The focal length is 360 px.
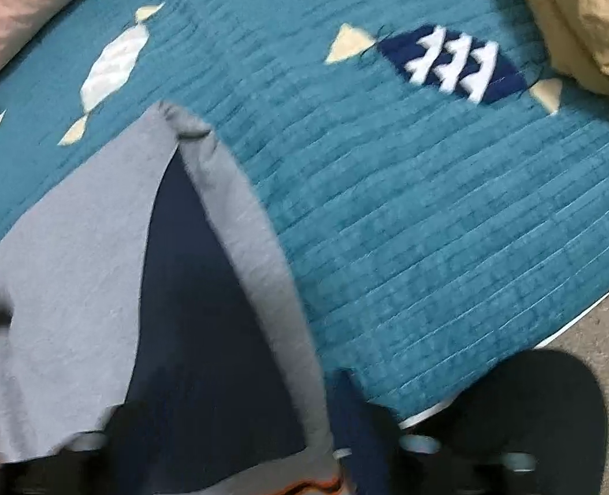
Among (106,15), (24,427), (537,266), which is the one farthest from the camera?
(106,15)

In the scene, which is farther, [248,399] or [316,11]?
[316,11]

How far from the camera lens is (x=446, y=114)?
0.637 feet

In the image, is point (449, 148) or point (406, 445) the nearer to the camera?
point (406, 445)

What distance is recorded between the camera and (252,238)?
0.199 meters

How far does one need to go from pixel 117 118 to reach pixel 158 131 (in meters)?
0.066

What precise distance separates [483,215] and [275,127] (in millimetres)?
133

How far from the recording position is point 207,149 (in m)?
0.215

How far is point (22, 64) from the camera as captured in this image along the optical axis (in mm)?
324

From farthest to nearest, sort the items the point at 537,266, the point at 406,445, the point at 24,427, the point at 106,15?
the point at 106,15
the point at 24,427
the point at 537,266
the point at 406,445

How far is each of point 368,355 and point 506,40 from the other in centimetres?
23.9

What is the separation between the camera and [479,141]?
188mm

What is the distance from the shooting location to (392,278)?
0.603 feet

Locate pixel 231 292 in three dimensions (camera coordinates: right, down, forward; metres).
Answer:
(-0.040, 0.025, 0.193)

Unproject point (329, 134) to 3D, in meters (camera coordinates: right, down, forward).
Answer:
(0.016, -0.067, 0.205)

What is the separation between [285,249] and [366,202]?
0.170 feet

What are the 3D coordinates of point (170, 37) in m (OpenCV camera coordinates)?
(-0.107, -0.188, 0.257)

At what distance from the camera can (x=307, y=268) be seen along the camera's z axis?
0.635ft

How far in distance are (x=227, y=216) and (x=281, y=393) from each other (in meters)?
0.104

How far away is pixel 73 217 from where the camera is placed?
22.2cm

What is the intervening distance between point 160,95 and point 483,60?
0.235m

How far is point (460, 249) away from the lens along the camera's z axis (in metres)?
0.179
